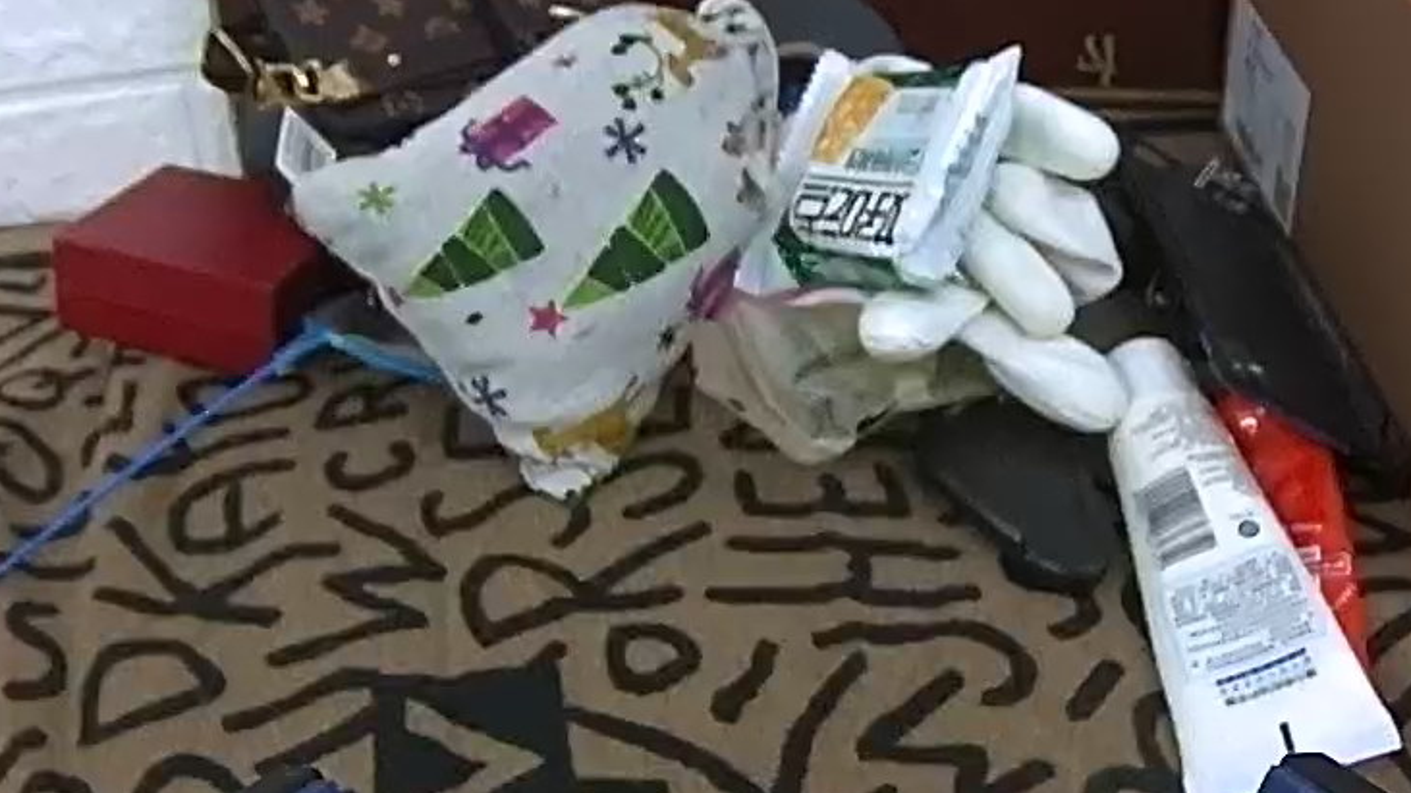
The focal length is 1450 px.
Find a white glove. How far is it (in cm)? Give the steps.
Pixel: (1020, 261)
Endpoints: (988, 372), (1081, 110)
Apparent size = sqrt((1081 - 988)^2 + (372 - 110)^2) = 278 px
True size: about 7.3 cm
Depth = focal length * true size / apparent size = 1450 * 7.3 / 278 = 38.1 cm
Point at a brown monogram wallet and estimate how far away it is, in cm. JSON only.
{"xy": [404, 10], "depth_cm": 40.3}
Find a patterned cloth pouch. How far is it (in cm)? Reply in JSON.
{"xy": [554, 230], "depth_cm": 35.2}
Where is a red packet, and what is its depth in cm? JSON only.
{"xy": [1298, 518], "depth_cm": 33.6}
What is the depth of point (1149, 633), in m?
0.322
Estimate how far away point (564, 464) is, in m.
0.369
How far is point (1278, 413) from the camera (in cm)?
35.1
